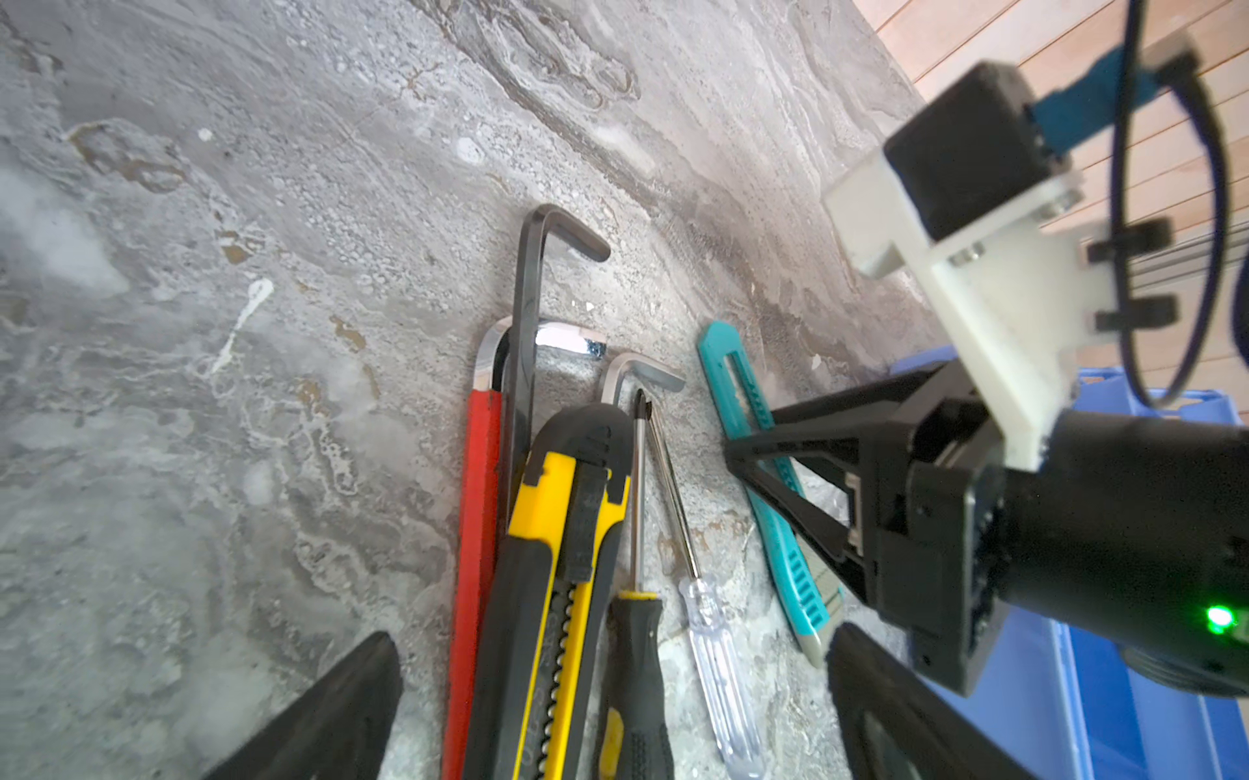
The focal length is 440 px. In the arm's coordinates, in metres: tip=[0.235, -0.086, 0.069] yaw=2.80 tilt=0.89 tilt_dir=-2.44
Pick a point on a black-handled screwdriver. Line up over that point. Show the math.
Black-handled screwdriver: pixel (635, 754)
Where the gripper would land: (546, 626)
Offset right in the picture: about 0.037 m
Offset up in the picture: about -0.040 m
Picture right, in the arm's axes = (cos(yaw), sin(yaw)) = (cos(2.80), sin(2.80)) = (-0.942, 0.335)
Picture up, in the arm's axes = (-sin(yaw), cos(yaw)) = (-0.335, -0.942)
Move = offset right * picture right + offset up * picture up = 0.037 * (-0.942, 0.335) + (-0.040) * (-0.335, -0.942) = (-0.021, 0.050) m
New position = tip + move = (0.235, -0.086) + (-0.021, 0.050) = (0.214, -0.036) m
Length of the move = sqrt((-0.021)^2 + 0.050^2) = 0.054 m
Lined up before moving (within 0.02 m)? 0.054 >= 0.02, so no
